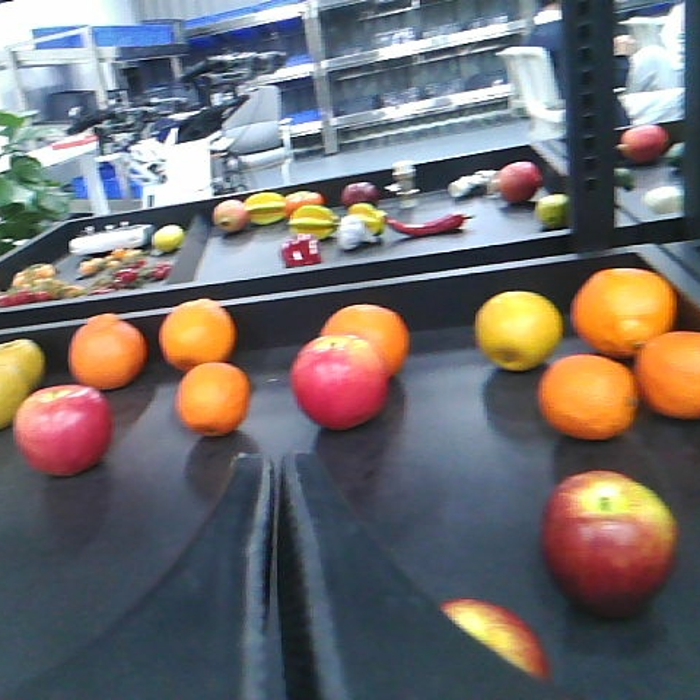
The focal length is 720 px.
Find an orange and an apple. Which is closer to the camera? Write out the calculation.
Orange: at (684, 368), depth ≈ 60.3 cm
Apple: at (610, 528), depth ≈ 41.5 cm
Depths: 41.5 < 60.3
Closer to the camera: apple
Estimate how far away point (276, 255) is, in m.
1.409
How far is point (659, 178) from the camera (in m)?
1.362
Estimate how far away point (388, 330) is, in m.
0.784
